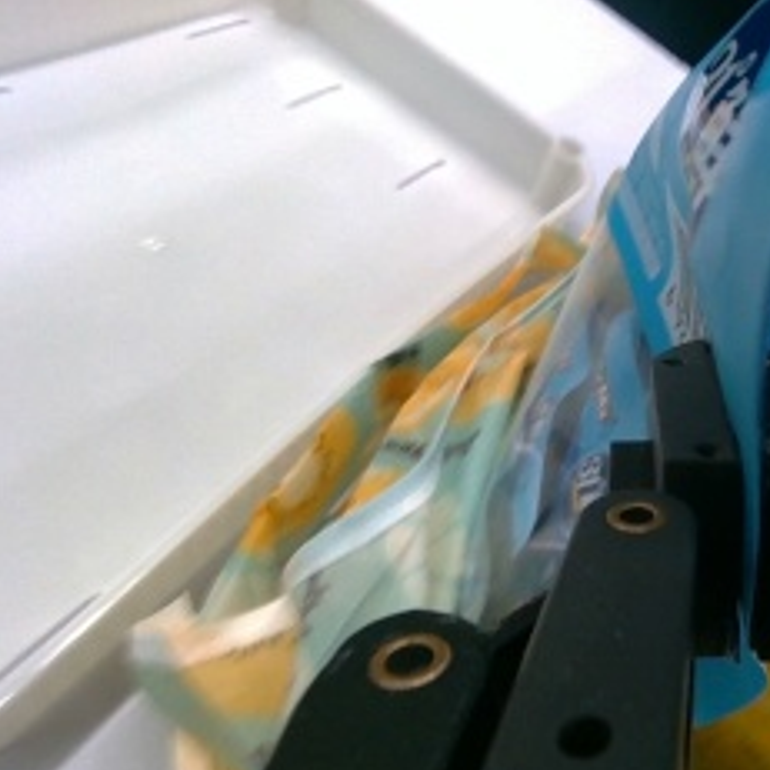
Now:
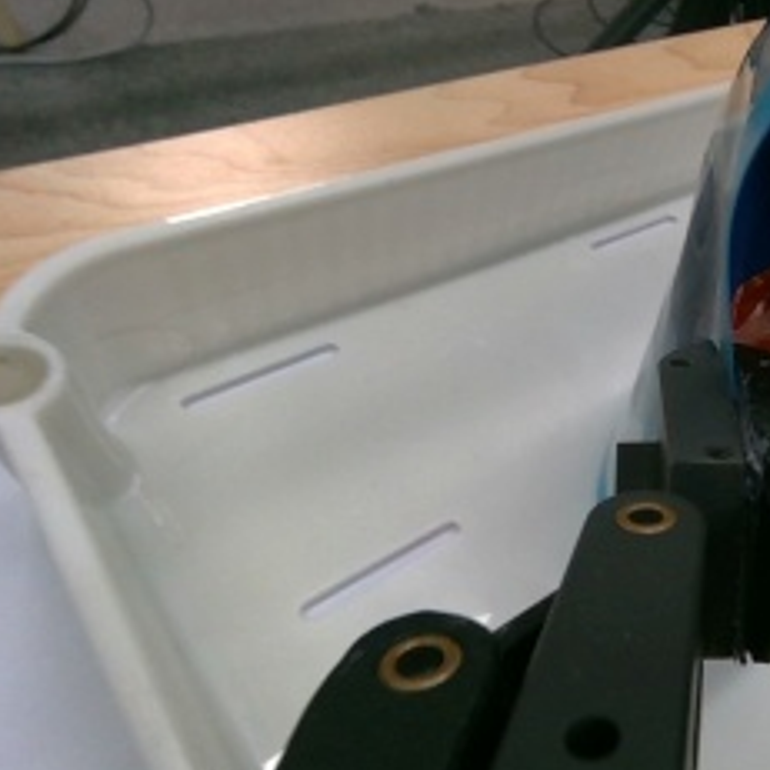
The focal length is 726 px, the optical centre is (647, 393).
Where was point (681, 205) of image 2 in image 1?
[13, 78]
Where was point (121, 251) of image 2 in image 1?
out of view
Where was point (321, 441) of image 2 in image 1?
out of view
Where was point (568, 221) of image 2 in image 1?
out of view
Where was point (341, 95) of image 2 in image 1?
out of view
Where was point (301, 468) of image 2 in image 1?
out of view
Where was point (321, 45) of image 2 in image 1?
out of view
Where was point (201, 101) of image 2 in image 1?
out of view
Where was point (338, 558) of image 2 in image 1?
out of view
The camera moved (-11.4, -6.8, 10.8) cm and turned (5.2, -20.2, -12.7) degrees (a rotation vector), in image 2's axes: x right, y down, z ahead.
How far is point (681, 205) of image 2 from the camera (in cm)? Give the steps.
Same point in image 1: (13, 78)
Lens distortion: small
Without the rotation = (13, 78) rotated by (-5.2, 20.2, 12.7) degrees = (436, 123)
Parallax in x = 436 - 681 = -245 px
Pixels from centre = 436 - 647 = -211 px
Depth = (focal length × move right - pixels from centre × move ahead) / parallax = (726 × (-11.4) - (-211) × 10.8) / (-245) = (-8276.4 - (-2278.8)) / (-245) = -5997.6 / (-245) = 24.5 cm
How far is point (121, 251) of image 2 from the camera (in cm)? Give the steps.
Same point in image 1: out of view, so can't triangulate
Estimated depth ≈ 13.3 cm
